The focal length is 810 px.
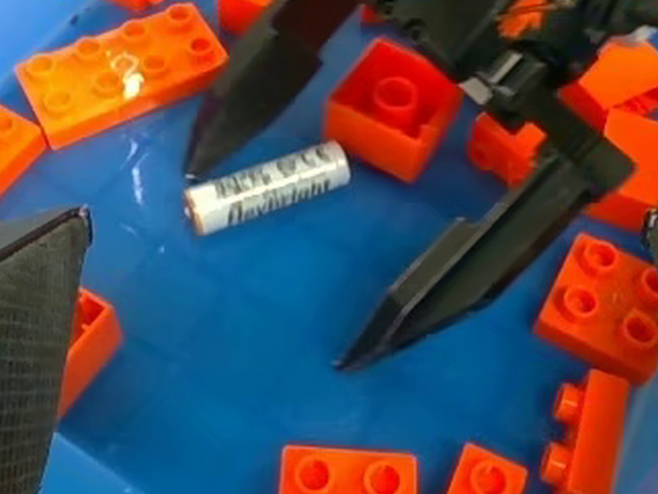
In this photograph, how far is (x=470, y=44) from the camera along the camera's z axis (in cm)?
17.1

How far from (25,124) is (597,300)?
0.533 feet

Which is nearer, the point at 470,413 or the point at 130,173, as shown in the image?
the point at 470,413

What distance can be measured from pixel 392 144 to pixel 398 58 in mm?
29

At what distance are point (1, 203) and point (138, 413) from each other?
0.242 ft

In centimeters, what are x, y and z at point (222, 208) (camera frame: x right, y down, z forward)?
(-2.9, -1.0, 21.6)

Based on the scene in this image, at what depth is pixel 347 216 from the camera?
228mm

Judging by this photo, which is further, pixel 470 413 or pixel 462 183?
pixel 462 183

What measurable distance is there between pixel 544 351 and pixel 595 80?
0.085 metres

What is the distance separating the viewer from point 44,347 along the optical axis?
85 mm

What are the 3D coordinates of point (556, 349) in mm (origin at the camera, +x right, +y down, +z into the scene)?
(58, 26, 210)

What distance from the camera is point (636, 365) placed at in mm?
200

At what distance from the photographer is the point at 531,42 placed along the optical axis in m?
0.174

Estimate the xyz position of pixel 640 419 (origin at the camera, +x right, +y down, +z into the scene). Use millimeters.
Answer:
(72, 40, 193)

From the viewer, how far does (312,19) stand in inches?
8.63

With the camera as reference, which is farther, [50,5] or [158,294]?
[50,5]

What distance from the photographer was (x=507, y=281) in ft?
0.606

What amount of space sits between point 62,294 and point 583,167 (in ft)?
0.401

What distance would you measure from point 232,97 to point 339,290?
0.199ft

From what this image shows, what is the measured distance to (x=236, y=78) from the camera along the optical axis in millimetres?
218

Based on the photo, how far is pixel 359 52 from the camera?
260mm
